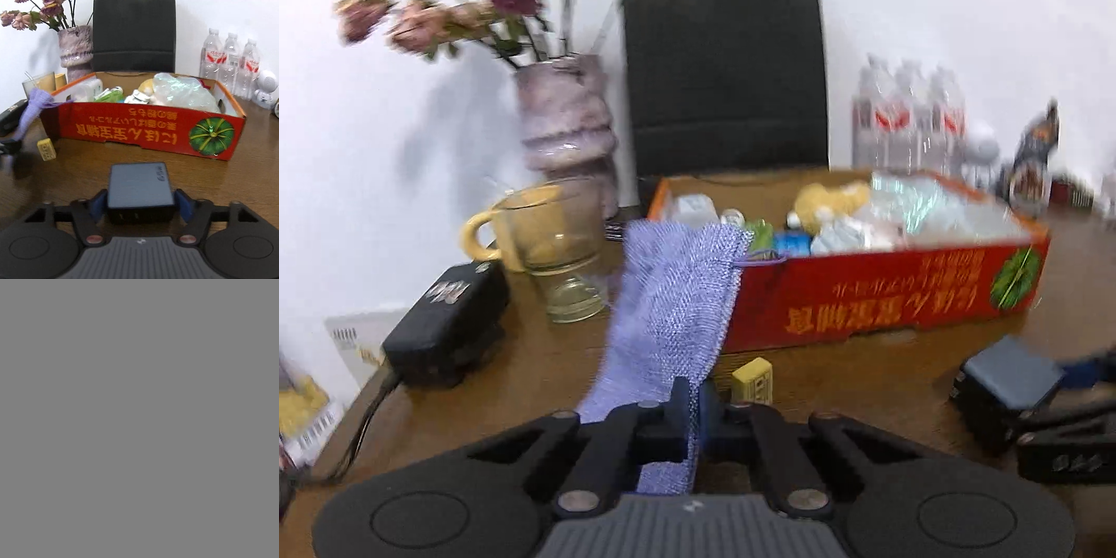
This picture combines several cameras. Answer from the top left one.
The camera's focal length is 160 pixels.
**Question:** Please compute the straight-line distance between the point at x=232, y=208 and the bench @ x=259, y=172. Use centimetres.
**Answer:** 16.8 centimetres.

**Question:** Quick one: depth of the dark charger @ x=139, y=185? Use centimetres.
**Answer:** 13.9 centimetres.

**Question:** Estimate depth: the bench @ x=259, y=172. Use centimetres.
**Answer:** 18.4 centimetres.

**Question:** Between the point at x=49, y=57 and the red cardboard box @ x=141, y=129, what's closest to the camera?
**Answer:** The red cardboard box @ x=141, y=129.

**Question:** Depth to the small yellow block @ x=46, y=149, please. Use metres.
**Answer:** 0.208 metres.

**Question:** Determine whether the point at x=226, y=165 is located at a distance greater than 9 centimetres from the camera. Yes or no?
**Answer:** Yes.

